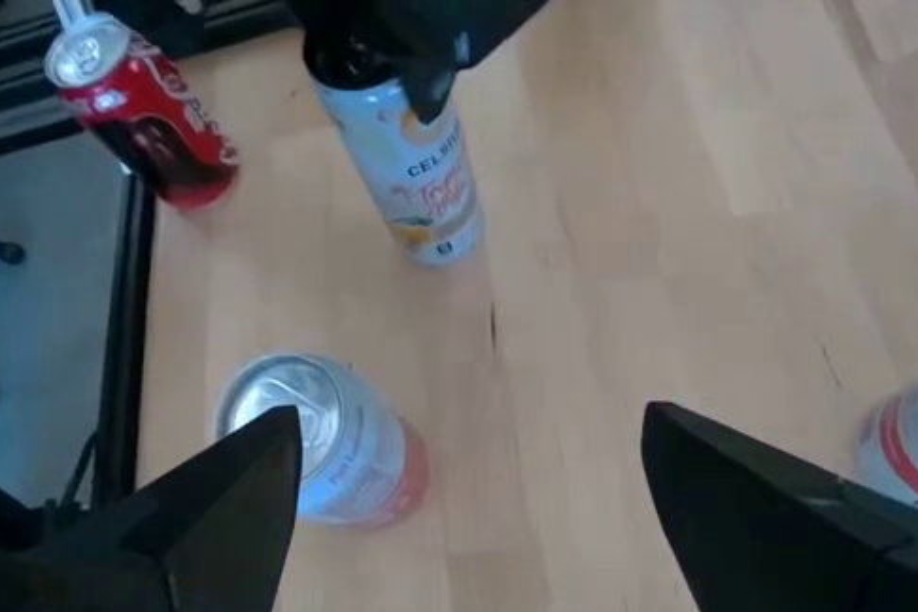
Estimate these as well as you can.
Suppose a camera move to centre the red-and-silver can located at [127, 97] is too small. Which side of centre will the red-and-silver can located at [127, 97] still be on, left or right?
Left.
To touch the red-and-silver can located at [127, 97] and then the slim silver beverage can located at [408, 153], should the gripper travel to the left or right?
Right.
